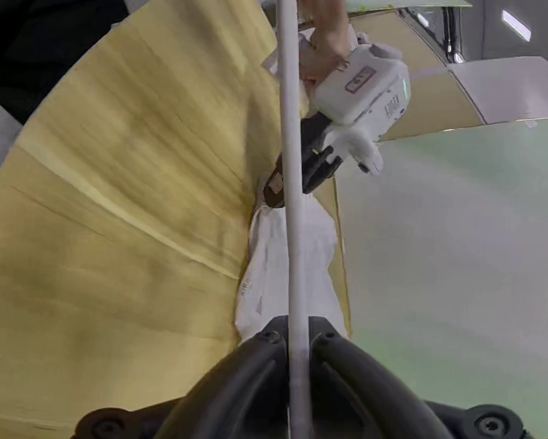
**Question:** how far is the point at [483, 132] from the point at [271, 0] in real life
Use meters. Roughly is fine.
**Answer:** Around 1.39 meters

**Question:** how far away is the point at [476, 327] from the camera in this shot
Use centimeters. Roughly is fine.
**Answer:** Around 56 centimeters

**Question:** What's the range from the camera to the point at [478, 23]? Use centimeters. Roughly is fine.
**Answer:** Around 383 centimeters

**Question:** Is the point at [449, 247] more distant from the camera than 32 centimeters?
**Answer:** Yes

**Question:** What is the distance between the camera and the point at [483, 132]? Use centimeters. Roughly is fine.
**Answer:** Around 77 centimeters

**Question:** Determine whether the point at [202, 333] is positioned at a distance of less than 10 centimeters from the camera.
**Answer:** No

